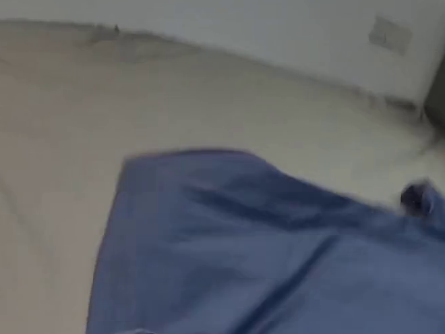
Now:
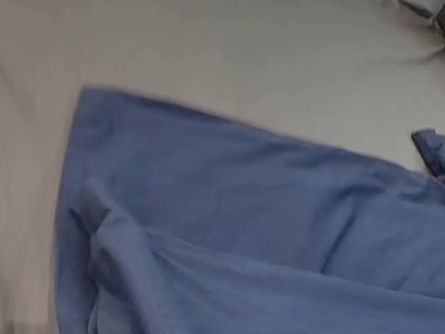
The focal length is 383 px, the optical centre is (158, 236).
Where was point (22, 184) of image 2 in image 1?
[30, 311]
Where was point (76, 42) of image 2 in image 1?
[82, 170]
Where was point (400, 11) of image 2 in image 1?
[388, 109]
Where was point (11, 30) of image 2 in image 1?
[18, 158]
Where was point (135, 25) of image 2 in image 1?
[139, 152]
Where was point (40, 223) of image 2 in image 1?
out of view
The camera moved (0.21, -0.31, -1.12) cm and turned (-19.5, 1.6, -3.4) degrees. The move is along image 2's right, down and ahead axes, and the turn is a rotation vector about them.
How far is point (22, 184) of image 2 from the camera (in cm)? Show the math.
Match in image 1: (30, 311)
Lens distortion: too large to triangulate
Depth: about 29.1 cm
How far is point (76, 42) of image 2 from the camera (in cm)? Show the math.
Match in image 1: (82, 170)
Lens distortion: too large to triangulate
Depth: about 40.9 cm
